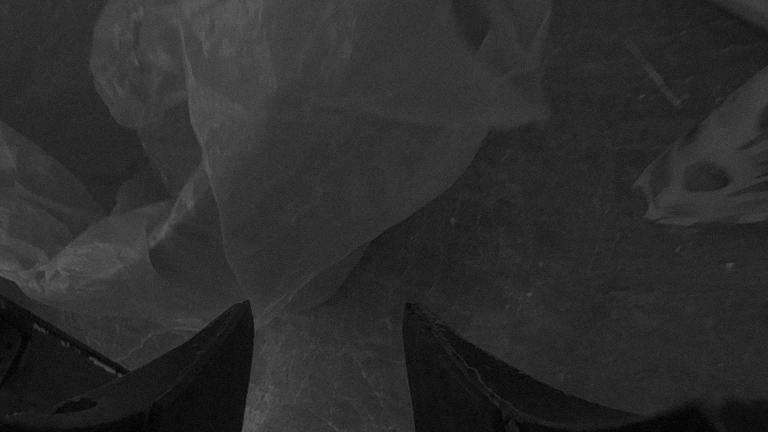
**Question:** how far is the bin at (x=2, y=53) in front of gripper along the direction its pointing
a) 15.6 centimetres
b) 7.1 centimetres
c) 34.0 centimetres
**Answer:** a

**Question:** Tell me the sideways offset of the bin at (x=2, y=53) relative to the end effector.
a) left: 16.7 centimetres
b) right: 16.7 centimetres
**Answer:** a

